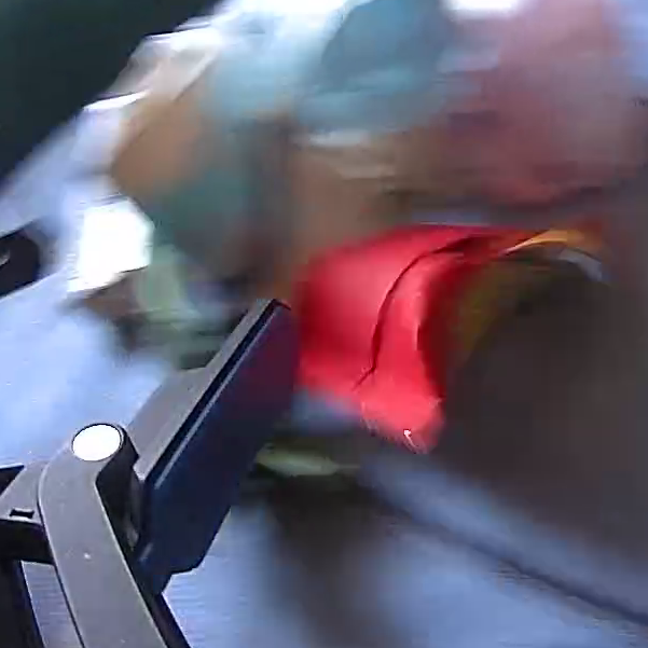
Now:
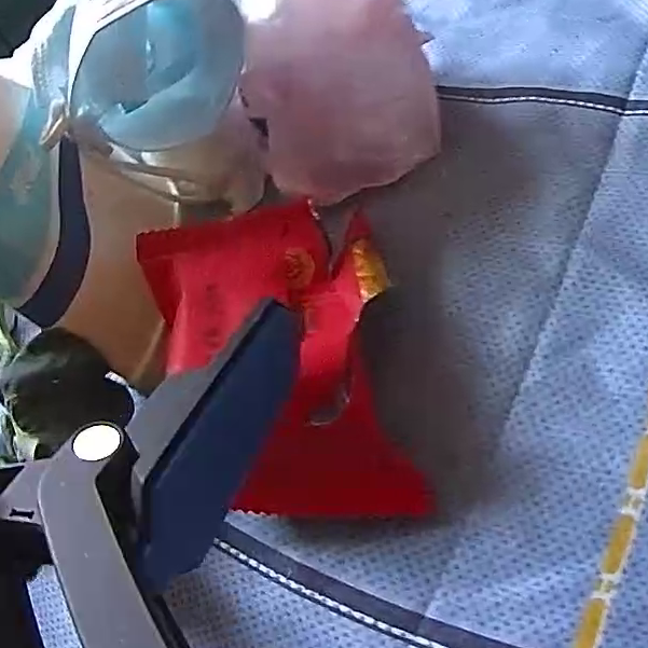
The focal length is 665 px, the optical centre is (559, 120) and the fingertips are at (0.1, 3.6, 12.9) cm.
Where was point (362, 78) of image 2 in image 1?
[576, 83]
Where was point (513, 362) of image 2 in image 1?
out of view
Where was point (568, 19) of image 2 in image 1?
out of view
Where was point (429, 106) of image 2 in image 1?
[632, 115]
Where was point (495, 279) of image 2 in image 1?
out of view
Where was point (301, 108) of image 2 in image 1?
[514, 108]
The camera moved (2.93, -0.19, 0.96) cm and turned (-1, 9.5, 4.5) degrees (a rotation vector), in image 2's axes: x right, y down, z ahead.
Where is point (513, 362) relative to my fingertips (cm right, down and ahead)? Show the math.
Same point in image 1: out of view, so can't triangulate
Depth by eye ≈ 16.0 cm
Right of the camera ≈ -1.2 cm
Down from the camera ≈ 6.1 cm
From the fingertips = (right, down, depth) - fingertips = (-1.2, 6.1, 16.0) - (0.1, 3.6, 12.9) = (-1.3, 2.5, 3.1) cm
Between the fingers? no
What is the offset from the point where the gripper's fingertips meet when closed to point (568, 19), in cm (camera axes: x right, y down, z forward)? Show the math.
Same point in image 1: out of view, so can't triangulate
Depth by eye ≈ 26.0 cm
Right of the camera = (x - centre x) × depth / focal length = (568 - 559) × 26.0 / 665 = 0.4 cm
Down from the camera = (y - centre y) × depth / focal length = (19 - 120) × 26.0 / 665 = -3.9 cm
From the fingertips = (right, down, depth) - fingertips = (0.4, -3.9, 26.0) - (0.1, 3.6, 12.9) = (0.3, -7.5, 13.1) cm
Between the fingers? no
